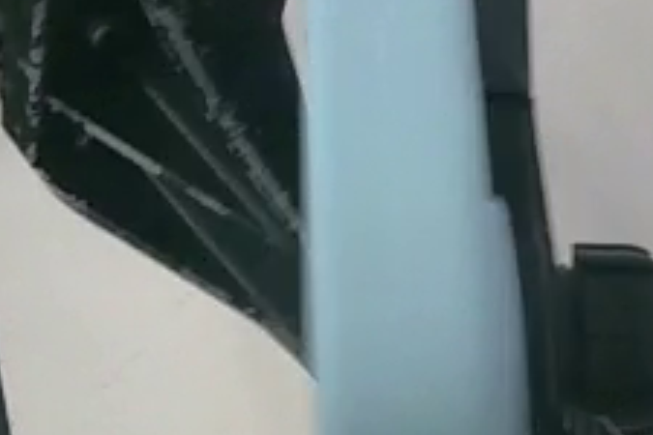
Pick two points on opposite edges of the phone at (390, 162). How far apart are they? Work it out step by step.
True size ≈ 1.6 cm
Edges: (301, 169), (490, 156)
Size in the image = √((490 − 301)² + (169 − 156)²) = 189 px
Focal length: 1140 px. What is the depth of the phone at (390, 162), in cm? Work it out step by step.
Depth = focal length × true size ÷ size in the image = 1140 × 1.6 ÷ 189 = 9.7 cm
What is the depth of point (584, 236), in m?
0.40
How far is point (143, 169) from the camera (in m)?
0.20
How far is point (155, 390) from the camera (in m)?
0.43
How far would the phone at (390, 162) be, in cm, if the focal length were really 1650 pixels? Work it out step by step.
Depth = focal length × true size ÷ size in the image = 1650 × 1.6 ÷ 189 = 14.0 cm
